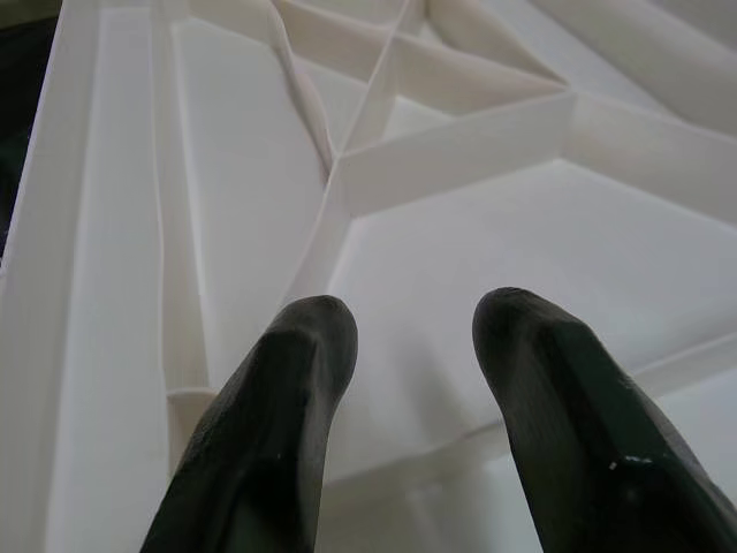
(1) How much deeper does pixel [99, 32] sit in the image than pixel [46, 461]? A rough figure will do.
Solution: 0.18 metres
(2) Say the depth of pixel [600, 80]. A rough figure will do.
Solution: 0.25 metres
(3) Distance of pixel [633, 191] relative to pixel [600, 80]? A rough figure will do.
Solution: 0.08 metres
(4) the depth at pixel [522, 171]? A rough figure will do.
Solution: 0.22 metres
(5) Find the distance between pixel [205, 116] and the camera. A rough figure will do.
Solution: 0.25 metres
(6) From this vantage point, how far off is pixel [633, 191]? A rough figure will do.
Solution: 0.21 metres
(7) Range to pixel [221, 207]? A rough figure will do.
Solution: 0.21 metres
